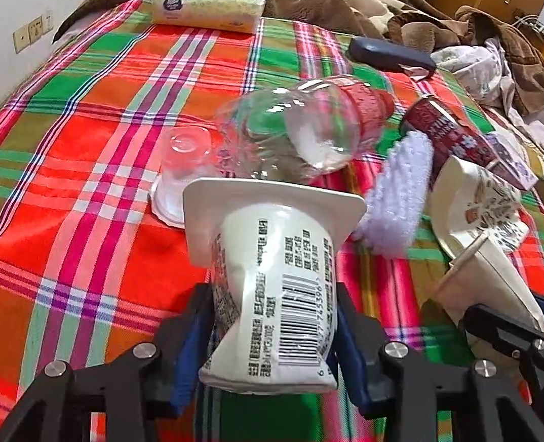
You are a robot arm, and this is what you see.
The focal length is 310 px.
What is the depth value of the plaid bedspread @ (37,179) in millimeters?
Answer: 151 millimeters
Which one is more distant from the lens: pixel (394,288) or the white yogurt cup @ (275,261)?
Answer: pixel (394,288)
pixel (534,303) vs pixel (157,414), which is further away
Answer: pixel (534,303)
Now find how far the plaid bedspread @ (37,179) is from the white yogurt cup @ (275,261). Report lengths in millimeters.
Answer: 164 millimeters
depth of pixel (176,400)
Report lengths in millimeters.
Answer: 65 millimeters
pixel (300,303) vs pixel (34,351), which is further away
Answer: pixel (34,351)
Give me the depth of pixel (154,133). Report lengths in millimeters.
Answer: 194 millimeters
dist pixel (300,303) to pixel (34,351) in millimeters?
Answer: 121 millimeters
